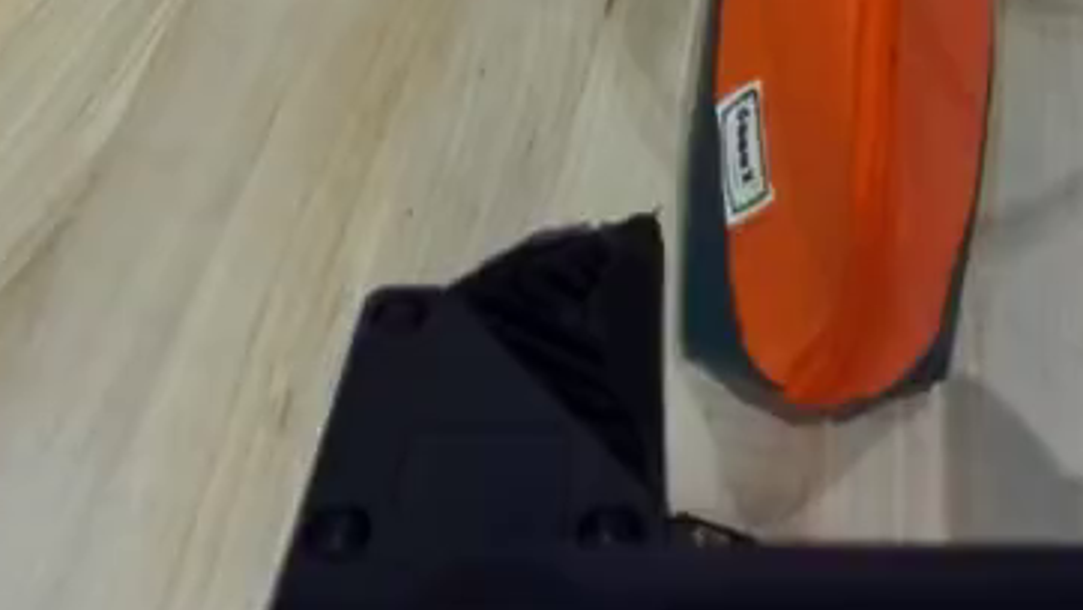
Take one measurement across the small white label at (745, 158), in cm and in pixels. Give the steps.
Real size ≈ 3.5 cm
Edges: (740, 89), (750, 217)
Size in pixels = √((750 − 740)² + (217 − 89)²) = 128 px
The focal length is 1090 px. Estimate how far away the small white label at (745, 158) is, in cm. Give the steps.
Depth = focal length × real size / size in pixels = 1090 × 3.5 / 128 = 29.8 cm
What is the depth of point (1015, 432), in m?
0.310
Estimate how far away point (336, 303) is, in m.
0.315
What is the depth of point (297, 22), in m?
0.359
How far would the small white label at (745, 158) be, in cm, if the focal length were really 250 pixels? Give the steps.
Depth = focal length × real size / size in pixels = 250 × 3.5 / 128 = 6.8 cm
